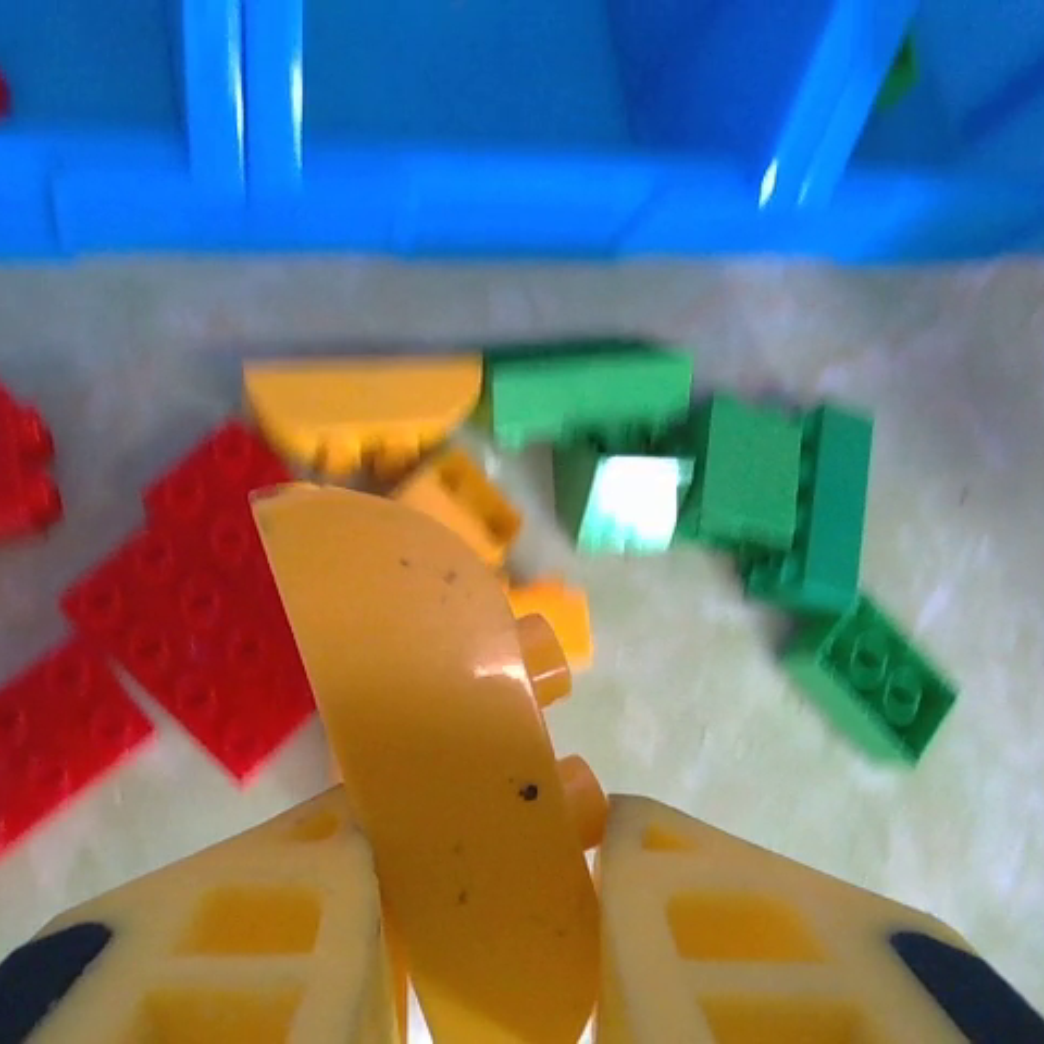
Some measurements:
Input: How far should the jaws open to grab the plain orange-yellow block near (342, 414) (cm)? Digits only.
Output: 3.0
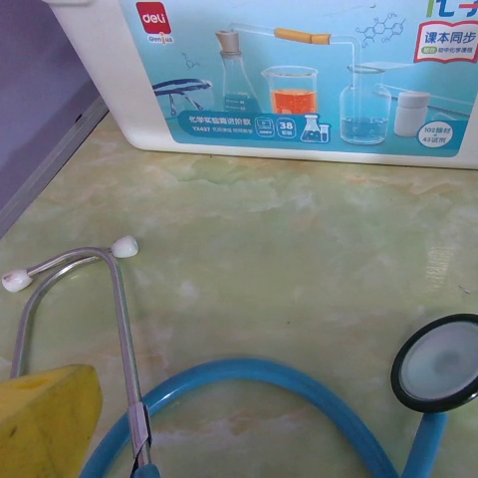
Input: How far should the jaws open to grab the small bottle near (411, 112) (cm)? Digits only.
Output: 1.7
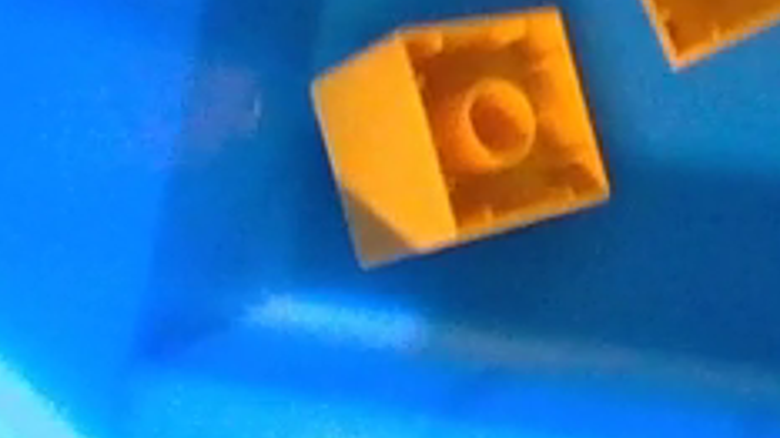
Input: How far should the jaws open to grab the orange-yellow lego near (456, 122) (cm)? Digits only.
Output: 4.1
